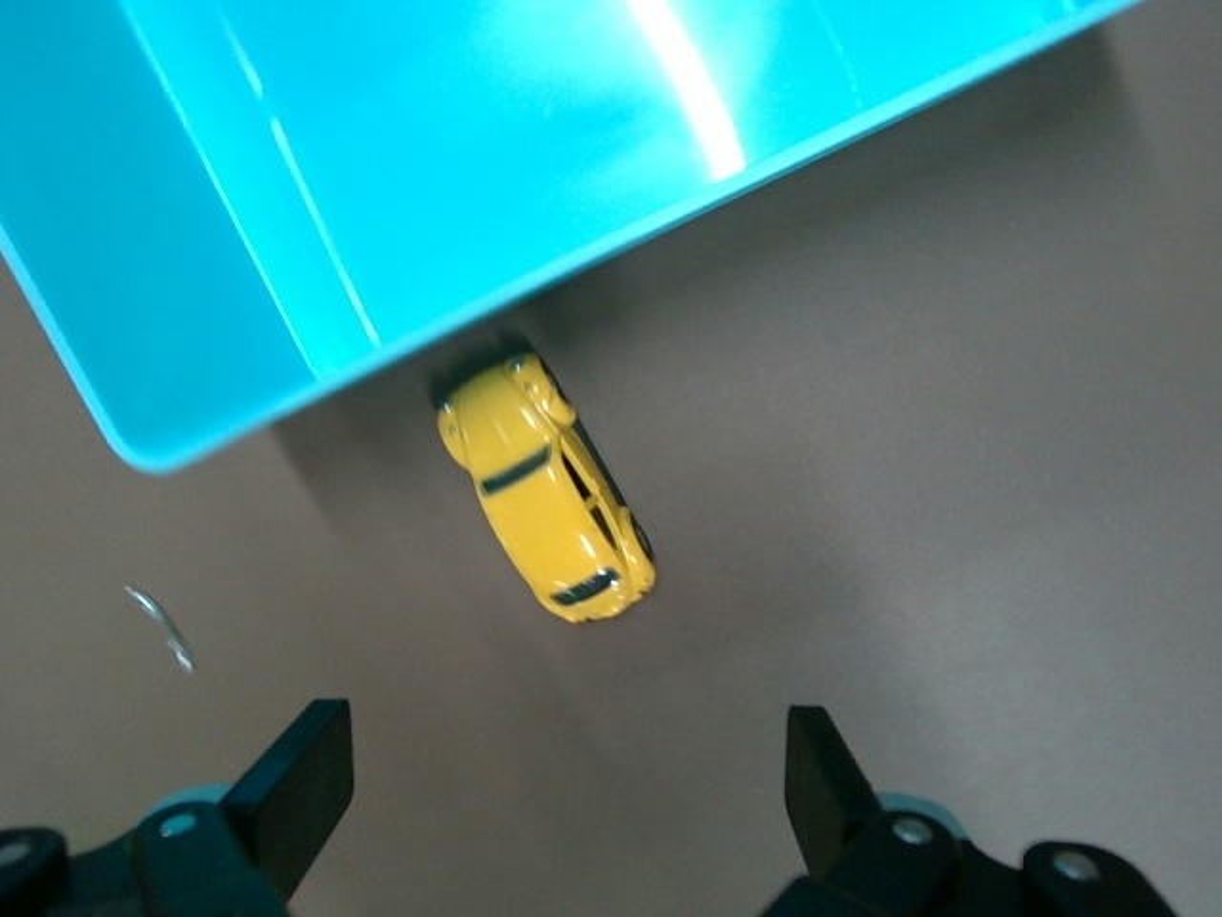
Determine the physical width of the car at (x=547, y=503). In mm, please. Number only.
50
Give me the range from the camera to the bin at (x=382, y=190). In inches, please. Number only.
10.9
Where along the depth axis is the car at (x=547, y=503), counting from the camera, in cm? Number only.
26.5
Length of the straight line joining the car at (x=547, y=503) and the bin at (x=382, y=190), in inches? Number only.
5.3
